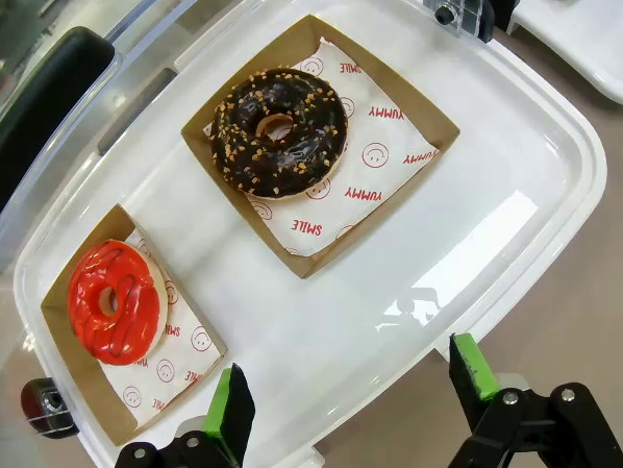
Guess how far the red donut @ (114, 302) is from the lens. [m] 0.253 m
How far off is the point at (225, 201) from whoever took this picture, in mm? 264 mm
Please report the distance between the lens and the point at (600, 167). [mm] 193 mm
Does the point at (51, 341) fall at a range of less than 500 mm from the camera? yep
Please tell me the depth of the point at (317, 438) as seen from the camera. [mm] 211 mm
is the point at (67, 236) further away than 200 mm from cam yep
